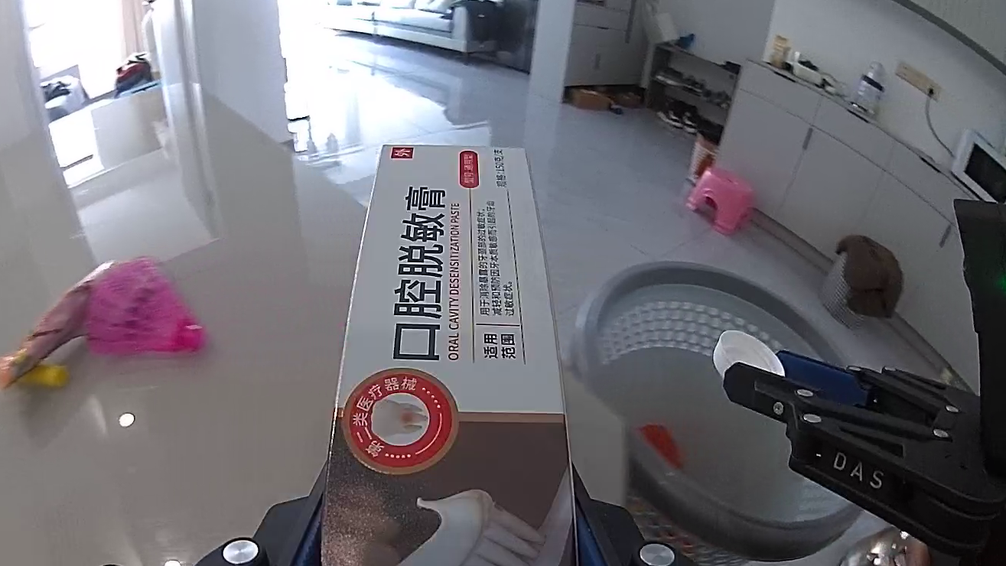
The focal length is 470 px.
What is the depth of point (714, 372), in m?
0.405
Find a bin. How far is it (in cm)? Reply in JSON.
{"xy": [602, 300], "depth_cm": 33.8}
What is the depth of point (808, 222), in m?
1.755
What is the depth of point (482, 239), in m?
0.126
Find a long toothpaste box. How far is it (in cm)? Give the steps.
Location: (449, 384)
Edge pixels: (317, 483), (570, 494)
Span in pixels = sqrt((570 - 317)^2 + (494 - 483)^2) = 253 px
Physical span ≈ 5.2 cm
Depth = focal length * physical span / span in pixels = 470 * 5.2 / 253 = 9.7 cm
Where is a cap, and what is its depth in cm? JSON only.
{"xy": [744, 352], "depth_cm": 19.6}
